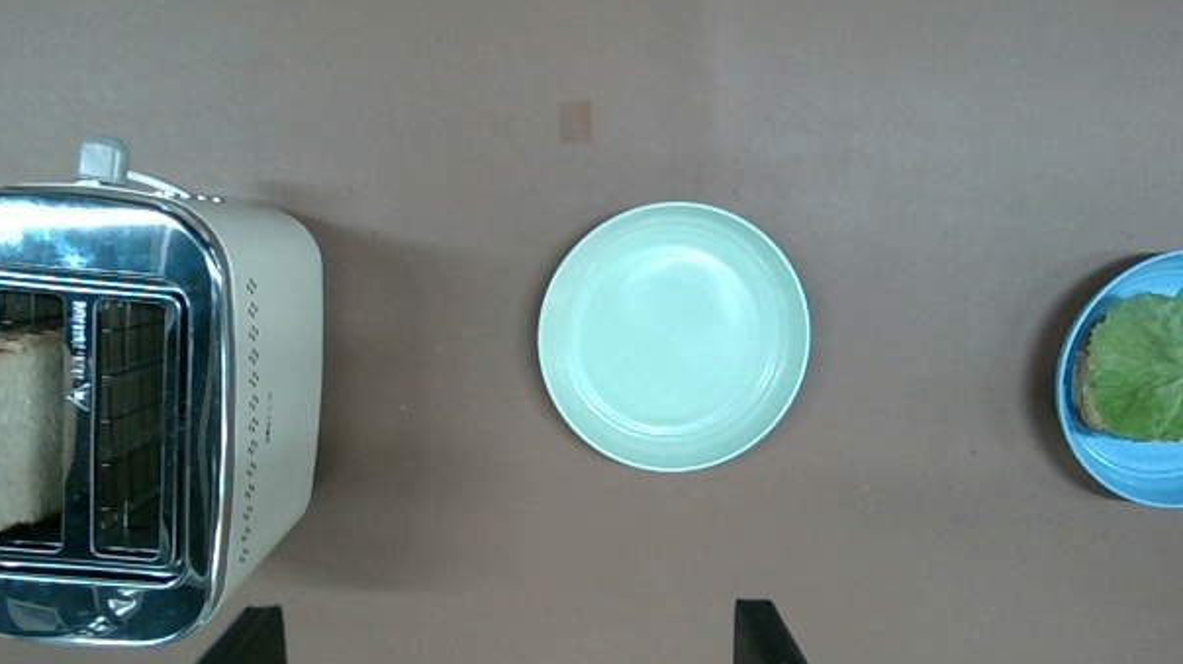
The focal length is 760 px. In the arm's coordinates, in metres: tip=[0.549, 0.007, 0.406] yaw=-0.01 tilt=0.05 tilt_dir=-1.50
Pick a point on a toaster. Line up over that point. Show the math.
Toaster: at (253, 424)
Going straight down, the gripper lands at: (546, 343)
Offset right in the image ~ -0.166 m
Offset up in the image ~ -0.024 m
Image right, in the arm's axes = (cos(yaw), sin(yaw)) = (cos(-0.01), sin(-0.01)) = (1.000, -0.010)
Image up, in the arm's axes = (-sin(yaw), cos(yaw)) = (0.010, 1.000)
Move = offset right * image right + offset up * image up = -0.166 * (1.000, -0.010) + (-0.024) * (0.010, 1.000) = (-0.166, -0.022) m
New position = tip + move = (0.549, 0.007) + (-0.166, -0.022) = (0.383, -0.015) m
Length of the move = sqrt((-0.166)**2 + (-0.022)**2) = 0.167 m
Lined up before moving (within 0.02 m)? 0.167 >= 0.02, so no
